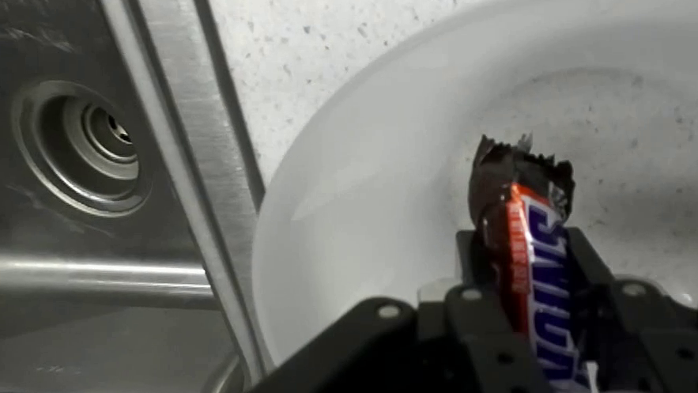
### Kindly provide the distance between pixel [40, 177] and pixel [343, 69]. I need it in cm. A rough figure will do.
Just about 34 cm.

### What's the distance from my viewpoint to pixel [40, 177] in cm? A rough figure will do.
About 48 cm.

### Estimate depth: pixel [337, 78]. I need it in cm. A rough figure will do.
I'd say 23 cm.

